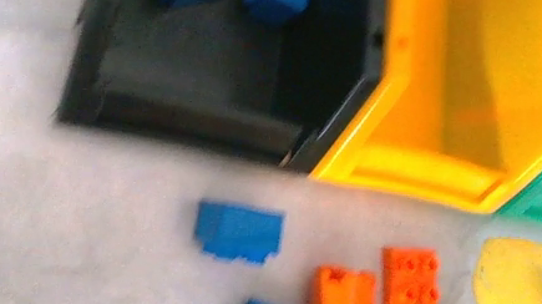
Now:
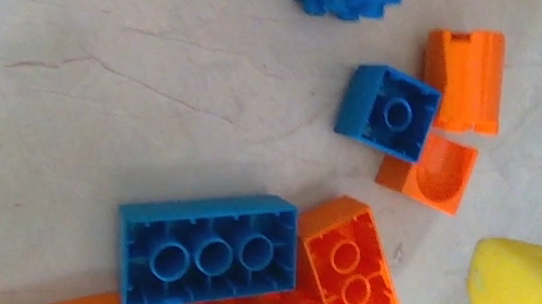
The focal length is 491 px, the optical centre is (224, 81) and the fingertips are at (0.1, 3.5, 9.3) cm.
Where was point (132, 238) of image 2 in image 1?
out of view
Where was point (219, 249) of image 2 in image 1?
out of view
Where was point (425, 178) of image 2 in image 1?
out of view
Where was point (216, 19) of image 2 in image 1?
[125, 257]
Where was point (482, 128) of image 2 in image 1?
out of view
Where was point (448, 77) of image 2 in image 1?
out of view
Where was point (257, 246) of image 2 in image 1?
out of view
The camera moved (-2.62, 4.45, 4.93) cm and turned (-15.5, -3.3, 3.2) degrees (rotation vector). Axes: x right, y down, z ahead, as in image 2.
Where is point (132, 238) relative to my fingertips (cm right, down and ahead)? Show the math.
Match in image 1: out of view, so can't triangulate
Estimated depth ~ 16.8 cm
Right of the camera = (x - centre x) * depth / focal length = (132 - 224) * 16.8 / 491 = -3.1 cm
Down from the camera = (y - centre y) * depth / focal length = (238 - 81) * 16.8 / 491 = 5.4 cm
Offset = (right, down, depth) - fingertips = (-3.1, 5.4, 16.8) - (0.1, 3.5, 9.3) = (-3.2, 1.9, 7.5) cm
Between the fingers? no
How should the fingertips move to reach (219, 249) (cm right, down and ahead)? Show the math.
Match in image 1: out of view, so can't triangulate
Estimated depth ~ 17.7 cm
Right of the camera = (x - centre x) * depth / focal length = (219 - 224) * 17.7 / 491 = -0.2 cm
Down from the camera = (y - centre y) * depth / focal length = (249 - 81) * 17.7 / 491 = 6.1 cm
Offset = (right, down, depth) - fingertips = (-0.2, 6.1, 17.7) - (0.1, 3.5, 9.3) = (-0.3, 2.6, 8.4) cm
Between the fingers? no
